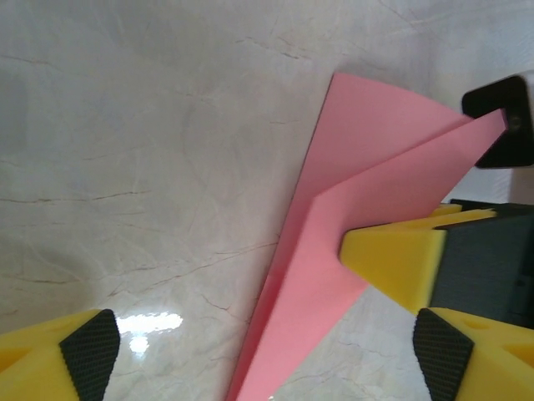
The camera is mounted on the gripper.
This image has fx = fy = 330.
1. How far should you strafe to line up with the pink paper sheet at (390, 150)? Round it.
right by 6 cm
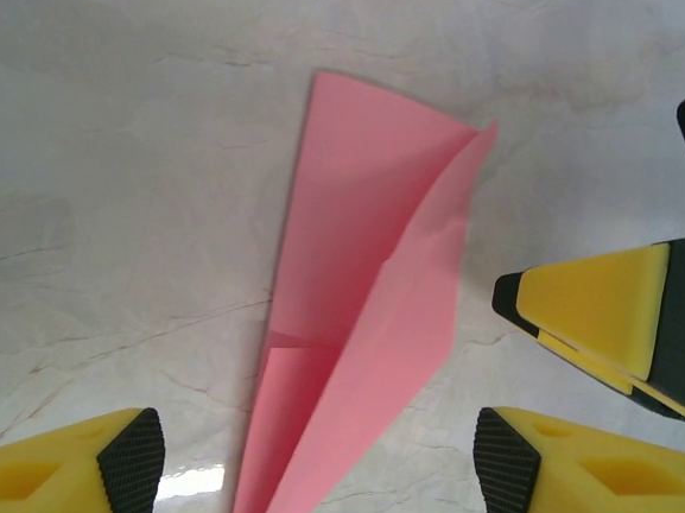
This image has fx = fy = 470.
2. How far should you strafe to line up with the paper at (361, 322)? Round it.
right by 2 cm
